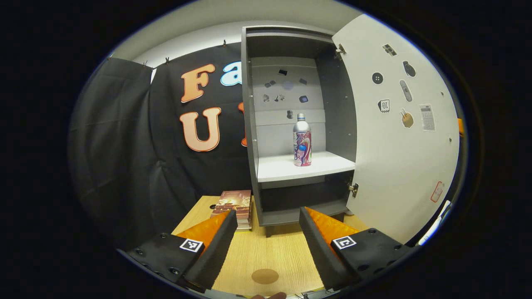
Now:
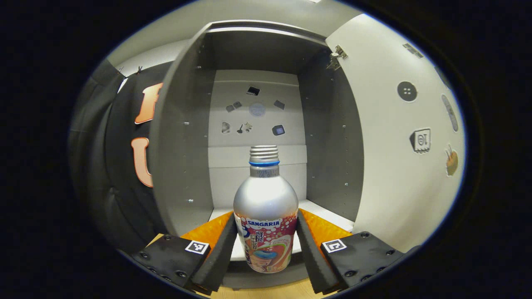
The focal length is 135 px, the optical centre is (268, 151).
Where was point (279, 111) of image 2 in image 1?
[303, 86]
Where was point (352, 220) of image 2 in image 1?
[353, 161]
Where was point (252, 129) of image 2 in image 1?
[285, 98]
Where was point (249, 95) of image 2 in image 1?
[280, 75]
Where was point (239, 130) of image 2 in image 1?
[276, 99]
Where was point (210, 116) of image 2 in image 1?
[254, 90]
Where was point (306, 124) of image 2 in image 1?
[323, 95]
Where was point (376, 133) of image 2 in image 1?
[361, 101]
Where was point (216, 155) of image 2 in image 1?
[260, 117]
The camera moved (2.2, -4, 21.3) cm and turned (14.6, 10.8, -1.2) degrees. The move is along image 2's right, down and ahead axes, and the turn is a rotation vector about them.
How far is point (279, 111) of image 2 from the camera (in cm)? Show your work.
In image 1: (303, 86)
Lens distortion: too large to triangulate
Estimated depth ≈ 50.7 cm
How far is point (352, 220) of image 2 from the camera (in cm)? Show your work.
In image 1: (353, 161)
Lens distortion: too large to triangulate
Estimated depth ≈ 24.8 cm
